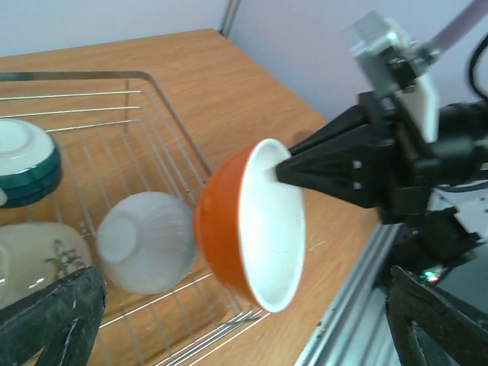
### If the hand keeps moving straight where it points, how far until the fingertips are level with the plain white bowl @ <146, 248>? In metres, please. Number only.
0.159

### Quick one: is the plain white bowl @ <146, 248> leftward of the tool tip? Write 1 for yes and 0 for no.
1

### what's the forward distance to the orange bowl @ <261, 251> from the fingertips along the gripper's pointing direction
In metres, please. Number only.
0.122

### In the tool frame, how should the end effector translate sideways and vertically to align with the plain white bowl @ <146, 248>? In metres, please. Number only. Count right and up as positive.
-0.095, -0.113

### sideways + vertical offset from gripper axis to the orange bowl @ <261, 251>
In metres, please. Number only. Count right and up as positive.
0.014, -0.085

